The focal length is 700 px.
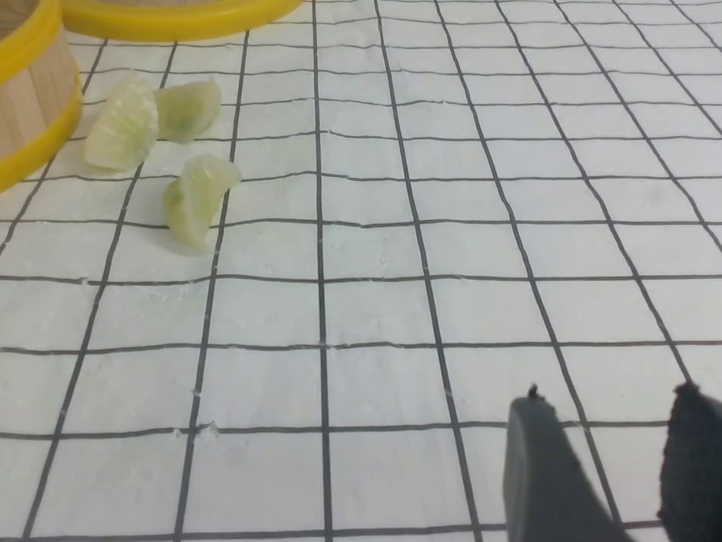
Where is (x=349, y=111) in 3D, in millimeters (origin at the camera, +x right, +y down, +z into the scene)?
(-8, -100, 438)

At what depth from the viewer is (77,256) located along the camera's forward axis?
32.6 centimetres

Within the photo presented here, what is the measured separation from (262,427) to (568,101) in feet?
1.027

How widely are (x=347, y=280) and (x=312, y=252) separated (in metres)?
0.026

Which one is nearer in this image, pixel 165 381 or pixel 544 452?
pixel 544 452

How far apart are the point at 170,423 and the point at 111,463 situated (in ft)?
0.081

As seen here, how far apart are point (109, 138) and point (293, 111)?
0.114m

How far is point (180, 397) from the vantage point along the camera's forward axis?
0.877 ft

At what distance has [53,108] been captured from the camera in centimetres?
38.0

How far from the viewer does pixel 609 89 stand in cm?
47.3

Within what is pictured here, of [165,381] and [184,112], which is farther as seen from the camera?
[184,112]

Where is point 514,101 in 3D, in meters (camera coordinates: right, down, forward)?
(0.099, -0.110, 0.457)

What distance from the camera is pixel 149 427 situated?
257 millimetres

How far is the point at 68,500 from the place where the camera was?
0.769ft

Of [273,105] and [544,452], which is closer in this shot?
[544,452]

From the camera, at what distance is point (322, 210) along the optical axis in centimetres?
36.0

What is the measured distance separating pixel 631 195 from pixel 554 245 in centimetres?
6.7

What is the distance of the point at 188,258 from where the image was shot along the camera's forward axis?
329 mm

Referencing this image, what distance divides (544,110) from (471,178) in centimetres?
9.7

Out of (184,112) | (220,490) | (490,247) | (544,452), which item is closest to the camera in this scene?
(544,452)

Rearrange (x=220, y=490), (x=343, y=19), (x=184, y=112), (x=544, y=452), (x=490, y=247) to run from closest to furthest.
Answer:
1. (x=544, y=452)
2. (x=220, y=490)
3. (x=490, y=247)
4. (x=184, y=112)
5. (x=343, y=19)

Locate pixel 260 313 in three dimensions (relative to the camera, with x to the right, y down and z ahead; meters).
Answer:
(-0.044, 0.019, 0.303)

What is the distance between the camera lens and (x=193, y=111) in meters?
0.399
